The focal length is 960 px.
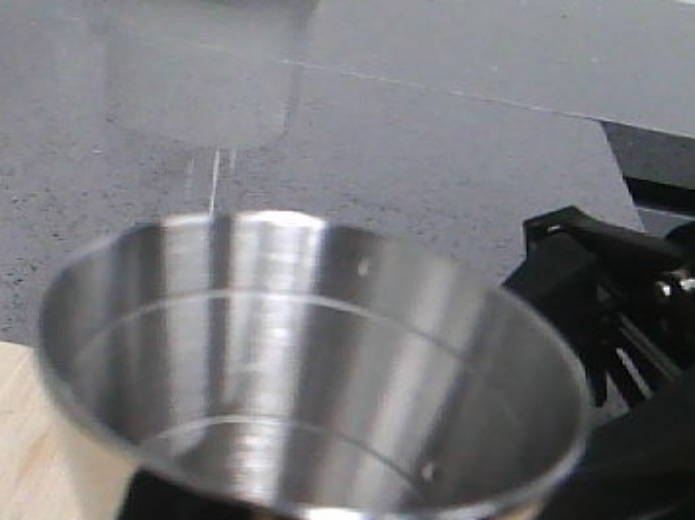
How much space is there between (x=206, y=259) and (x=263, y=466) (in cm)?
2.7

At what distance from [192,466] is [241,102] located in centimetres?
55.2

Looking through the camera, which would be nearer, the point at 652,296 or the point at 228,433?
the point at 228,433

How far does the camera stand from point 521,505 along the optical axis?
7.4cm

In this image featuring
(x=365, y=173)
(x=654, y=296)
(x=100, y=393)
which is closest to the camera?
(x=100, y=393)

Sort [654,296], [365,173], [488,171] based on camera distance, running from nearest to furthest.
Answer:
[654,296]
[365,173]
[488,171]

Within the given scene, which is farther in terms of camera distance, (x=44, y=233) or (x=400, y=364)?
(x=44, y=233)

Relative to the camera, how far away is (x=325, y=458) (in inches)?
4.35

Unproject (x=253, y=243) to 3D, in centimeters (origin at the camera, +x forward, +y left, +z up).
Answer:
(10.2, 1.0, 0.2)

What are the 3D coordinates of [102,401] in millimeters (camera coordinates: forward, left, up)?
(94, 24, -14)

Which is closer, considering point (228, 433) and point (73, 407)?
point (73, 407)

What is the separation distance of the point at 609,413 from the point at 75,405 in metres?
0.289

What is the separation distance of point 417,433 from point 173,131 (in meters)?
0.492

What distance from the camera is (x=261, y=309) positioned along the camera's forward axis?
105mm

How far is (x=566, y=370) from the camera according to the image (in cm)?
8.8

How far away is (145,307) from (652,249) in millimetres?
213

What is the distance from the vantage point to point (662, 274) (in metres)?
0.277

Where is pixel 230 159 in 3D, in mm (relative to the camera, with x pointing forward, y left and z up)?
(549, 67, 58)

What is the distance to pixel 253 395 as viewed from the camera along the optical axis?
10.9cm

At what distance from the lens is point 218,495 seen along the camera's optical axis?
6.4cm

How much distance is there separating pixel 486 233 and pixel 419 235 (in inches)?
1.59

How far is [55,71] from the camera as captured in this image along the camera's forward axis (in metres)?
0.633

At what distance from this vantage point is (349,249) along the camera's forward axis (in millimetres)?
103
